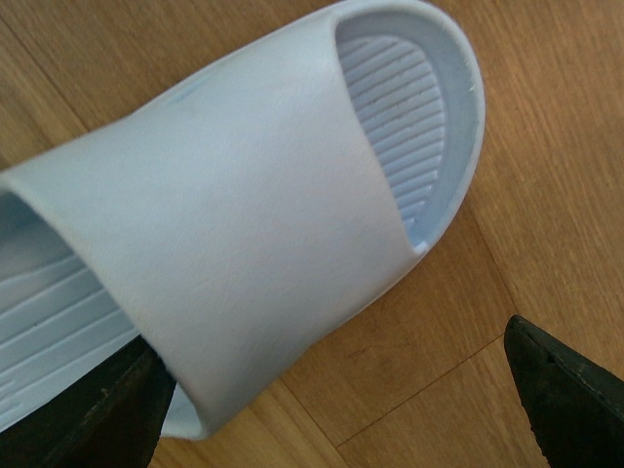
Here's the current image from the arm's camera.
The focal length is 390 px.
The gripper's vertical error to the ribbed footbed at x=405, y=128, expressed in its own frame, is 3.5 centimeters up.
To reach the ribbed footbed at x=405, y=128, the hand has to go right.
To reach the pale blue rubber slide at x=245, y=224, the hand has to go left.
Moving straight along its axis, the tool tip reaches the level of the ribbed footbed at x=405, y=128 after 6.0 centimeters.
